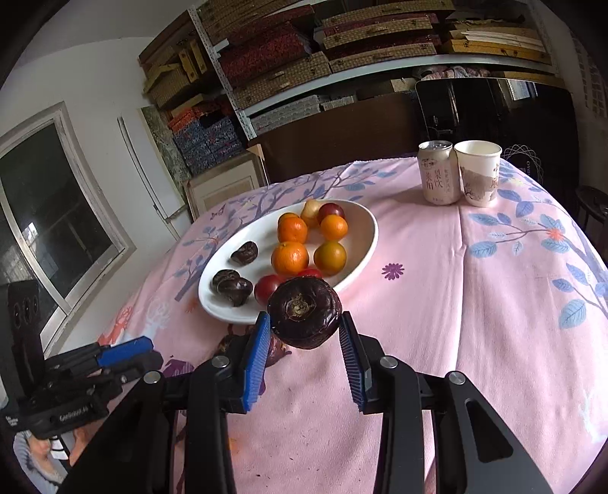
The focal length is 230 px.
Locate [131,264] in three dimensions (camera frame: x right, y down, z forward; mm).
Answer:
(-1027, 30, 1100)

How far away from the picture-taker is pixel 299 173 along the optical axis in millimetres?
1198

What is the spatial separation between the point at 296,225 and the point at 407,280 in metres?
0.167

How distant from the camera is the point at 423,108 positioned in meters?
0.753

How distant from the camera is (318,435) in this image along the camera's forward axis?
0.462ft

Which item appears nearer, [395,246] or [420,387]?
[420,387]

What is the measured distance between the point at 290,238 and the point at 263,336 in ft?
0.752

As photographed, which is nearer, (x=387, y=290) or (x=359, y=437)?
(x=359, y=437)

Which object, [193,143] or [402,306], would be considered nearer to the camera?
[402,306]

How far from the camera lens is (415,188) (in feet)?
1.205

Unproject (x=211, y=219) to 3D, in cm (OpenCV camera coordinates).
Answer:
(-27.8, -11.8, 64.7)

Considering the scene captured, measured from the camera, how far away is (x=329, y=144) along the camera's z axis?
1067mm

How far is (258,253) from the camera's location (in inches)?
14.77

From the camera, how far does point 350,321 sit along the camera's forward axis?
110mm

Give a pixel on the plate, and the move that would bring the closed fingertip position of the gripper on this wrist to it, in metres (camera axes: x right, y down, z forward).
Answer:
[365, 228], offset (0.075, -0.076, 0.163)

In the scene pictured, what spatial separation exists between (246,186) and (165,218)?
617mm

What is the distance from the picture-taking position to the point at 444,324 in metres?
0.172

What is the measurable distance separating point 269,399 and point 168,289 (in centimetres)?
33.9

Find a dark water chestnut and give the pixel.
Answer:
(304, 308)
